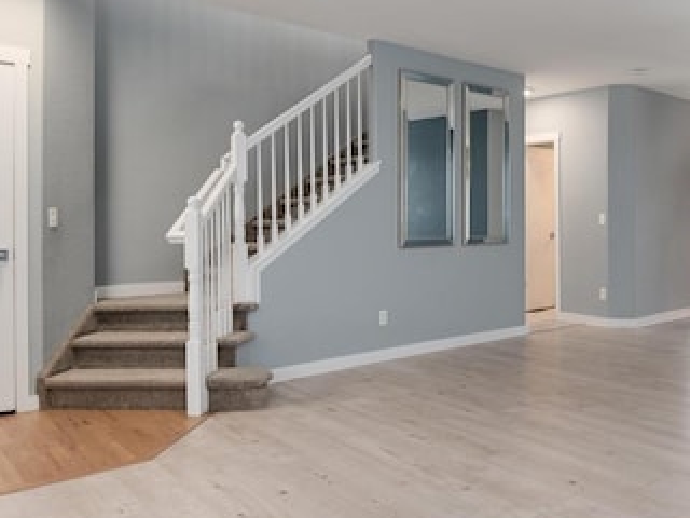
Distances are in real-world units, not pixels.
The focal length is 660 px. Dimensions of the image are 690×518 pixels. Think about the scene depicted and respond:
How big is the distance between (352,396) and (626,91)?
4.70 m

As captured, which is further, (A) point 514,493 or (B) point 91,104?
(B) point 91,104

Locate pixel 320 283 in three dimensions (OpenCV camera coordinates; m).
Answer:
(-0.16, 0.19, 5.32)

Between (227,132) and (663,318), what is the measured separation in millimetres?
5218

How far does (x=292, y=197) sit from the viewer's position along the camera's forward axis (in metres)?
6.28

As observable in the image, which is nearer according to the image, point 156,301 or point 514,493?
point 514,493

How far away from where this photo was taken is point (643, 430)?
355cm

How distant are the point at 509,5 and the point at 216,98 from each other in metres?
2.91

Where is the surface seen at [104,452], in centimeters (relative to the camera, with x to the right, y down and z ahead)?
(-119, 98, 375)

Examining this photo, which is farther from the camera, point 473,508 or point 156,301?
point 156,301

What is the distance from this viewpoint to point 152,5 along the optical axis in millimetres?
5847

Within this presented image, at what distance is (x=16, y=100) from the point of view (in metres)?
4.49

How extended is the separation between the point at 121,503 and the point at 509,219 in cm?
458

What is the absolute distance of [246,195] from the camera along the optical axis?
631 cm

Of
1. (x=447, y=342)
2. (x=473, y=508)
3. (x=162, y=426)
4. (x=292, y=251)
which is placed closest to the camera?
(x=473, y=508)

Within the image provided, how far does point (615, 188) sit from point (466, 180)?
1996mm

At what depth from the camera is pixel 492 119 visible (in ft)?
21.0

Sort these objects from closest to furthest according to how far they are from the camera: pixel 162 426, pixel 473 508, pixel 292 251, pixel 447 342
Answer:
pixel 473 508 → pixel 162 426 → pixel 292 251 → pixel 447 342

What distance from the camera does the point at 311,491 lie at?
306 centimetres

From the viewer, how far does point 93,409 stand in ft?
14.9

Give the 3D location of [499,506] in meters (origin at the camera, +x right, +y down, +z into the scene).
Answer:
(0.65, 1.03, 2.75)

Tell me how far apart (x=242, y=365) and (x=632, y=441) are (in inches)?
107

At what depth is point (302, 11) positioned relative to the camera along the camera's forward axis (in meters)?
4.82
